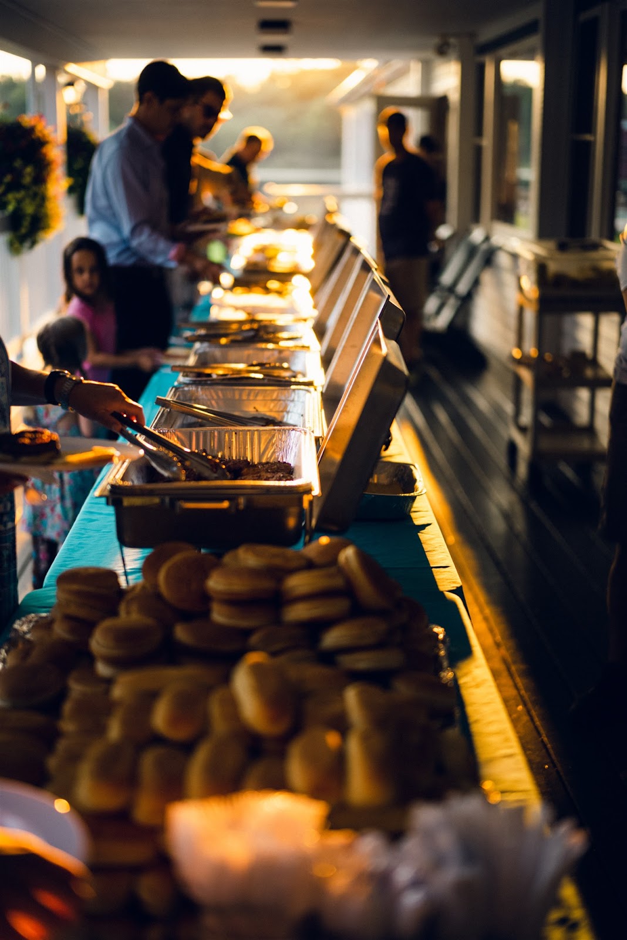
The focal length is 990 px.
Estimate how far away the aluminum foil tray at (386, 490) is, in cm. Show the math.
Edge pixels: (364, 491), (424, 491)
True size ≈ 11.4 cm
Apparent size = 424 − 364 = 60 px
Distance from the camera = focal length × true size / apparent size = 990 × 11.4 / 60 = 188.1 cm
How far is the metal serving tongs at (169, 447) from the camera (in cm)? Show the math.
Edge pixels: (113, 415), (226, 474)
True size ≈ 21.7 cm
Apparent size = √((226 − 113)² + (474 − 415)²) = 127 px
Distance from the camera = focal length × true size / apparent size = 990 × 21.7 / 127 = 169.2 cm
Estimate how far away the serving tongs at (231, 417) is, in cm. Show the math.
Edge pixels: (154, 401), (291, 424)
True size ≈ 29.0 cm
Apparent size = √((291 − 154)² + (424 − 401)²) = 139 px
Distance from the camera = focal length × true size / apparent size = 990 × 29.0 / 139 = 206.5 cm
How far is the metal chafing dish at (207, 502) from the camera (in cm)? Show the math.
Edge pixels: (96, 491), (319, 491)
True size ≈ 34.3 cm
Apparent size = 319 − 96 = 223 px
Distance from the camera = focal length × true size / apparent size = 990 × 34.3 / 223 = 152.3 cm
